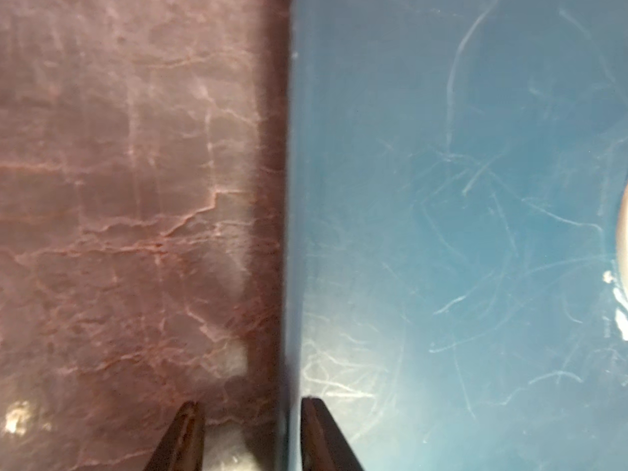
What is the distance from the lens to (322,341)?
107 mm

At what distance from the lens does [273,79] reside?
0.098m

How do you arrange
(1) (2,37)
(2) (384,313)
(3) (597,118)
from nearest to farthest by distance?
(1) (2,37)
(2) (384,313)
(3) (597,118)

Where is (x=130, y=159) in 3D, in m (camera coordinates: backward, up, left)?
(-0.084, 0.020, 0.051)

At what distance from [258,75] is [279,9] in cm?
1.9

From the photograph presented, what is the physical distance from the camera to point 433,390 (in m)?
0.123

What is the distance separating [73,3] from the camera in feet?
0.250

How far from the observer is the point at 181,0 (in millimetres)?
86

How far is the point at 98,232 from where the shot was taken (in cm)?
8.2

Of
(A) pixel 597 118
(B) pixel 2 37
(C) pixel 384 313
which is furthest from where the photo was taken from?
(A) pixel 597 118

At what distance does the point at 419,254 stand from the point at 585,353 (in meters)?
0.078

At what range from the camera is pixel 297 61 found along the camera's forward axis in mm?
97

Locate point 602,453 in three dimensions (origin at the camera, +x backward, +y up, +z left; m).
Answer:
(-0.153, -0.077, -0.107)

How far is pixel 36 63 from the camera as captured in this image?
7.4 cm

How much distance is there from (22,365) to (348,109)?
0.112m

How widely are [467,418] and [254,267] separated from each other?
0.090 m

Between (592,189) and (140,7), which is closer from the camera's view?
(140,7)

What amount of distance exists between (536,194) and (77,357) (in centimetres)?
15.1

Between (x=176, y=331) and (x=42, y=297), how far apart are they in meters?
0.037

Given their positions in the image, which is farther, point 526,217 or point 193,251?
point 526,217

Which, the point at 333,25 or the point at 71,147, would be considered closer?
the point at 71,147

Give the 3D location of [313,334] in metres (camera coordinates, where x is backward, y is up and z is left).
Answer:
(-0.106, -0.029, 0.001)

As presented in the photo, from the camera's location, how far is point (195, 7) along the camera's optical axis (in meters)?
0.088
